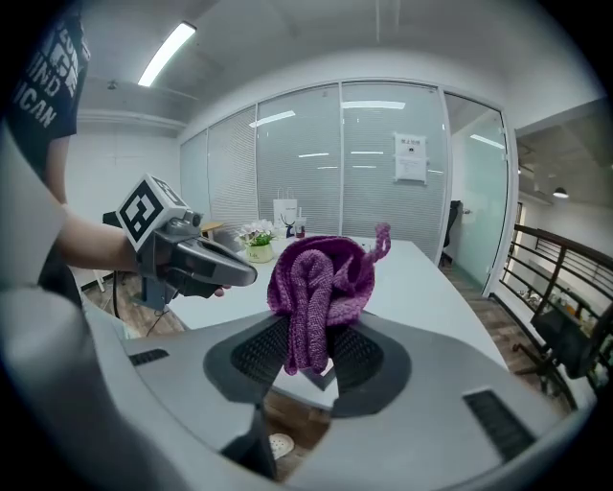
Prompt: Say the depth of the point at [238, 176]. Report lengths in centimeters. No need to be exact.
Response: It's roughly 178 cm from the lens.

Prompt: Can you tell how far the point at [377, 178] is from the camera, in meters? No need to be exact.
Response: Approximately 1.26 m.

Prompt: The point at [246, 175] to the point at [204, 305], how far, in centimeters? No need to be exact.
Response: Looks like 182 cm.

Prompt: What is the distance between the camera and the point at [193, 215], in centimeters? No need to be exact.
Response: 17 cm, roughly.

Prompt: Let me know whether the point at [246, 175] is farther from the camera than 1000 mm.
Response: yes

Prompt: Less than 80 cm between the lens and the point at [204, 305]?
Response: yes

